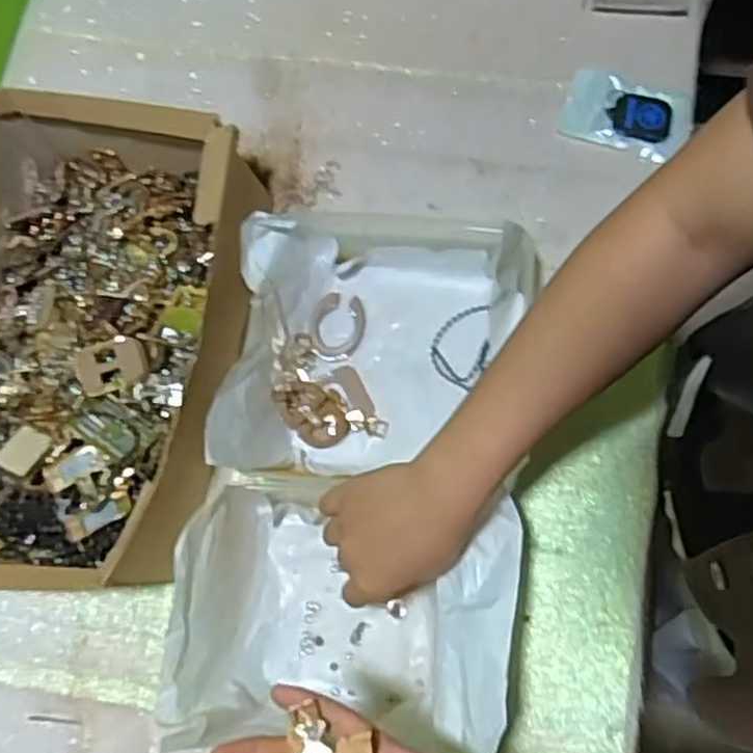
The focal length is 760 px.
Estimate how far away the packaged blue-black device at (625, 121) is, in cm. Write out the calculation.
Edge pixels: (566, 98), (688, 134)
Physical size ≈ 10.7 cm
Apparent size = √((688 − 566)² + (134 − 98)²) = 127 px
Distance from the camera = focal length × physical size / apparent size = 760 × 10.7 / 127 = 64.0 cm
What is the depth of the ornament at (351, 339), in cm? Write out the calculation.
Edge pixels: (337, 292), (337, 361)
Physical size ≈ 5.4 cm
Apparent size = 361 − 292 = 69 px
Distance from the camera = focal length × physical size / apparent size = 760 × 5.4 / 69 = 59.5 cm
